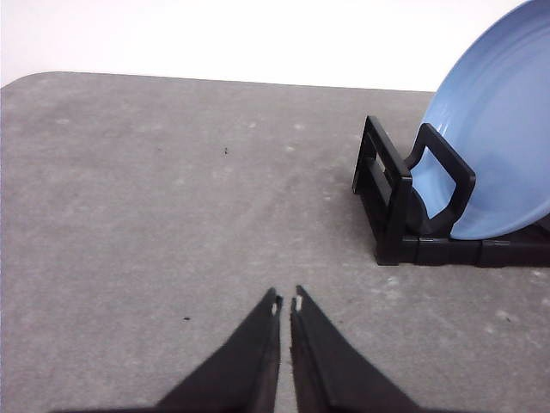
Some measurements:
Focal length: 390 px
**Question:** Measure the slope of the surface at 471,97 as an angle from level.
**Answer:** 69 degrees

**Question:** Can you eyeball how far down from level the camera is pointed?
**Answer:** 33 degrees

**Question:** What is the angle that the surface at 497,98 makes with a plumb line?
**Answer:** 20 degrees

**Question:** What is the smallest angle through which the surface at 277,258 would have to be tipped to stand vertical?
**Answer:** 90 degrees

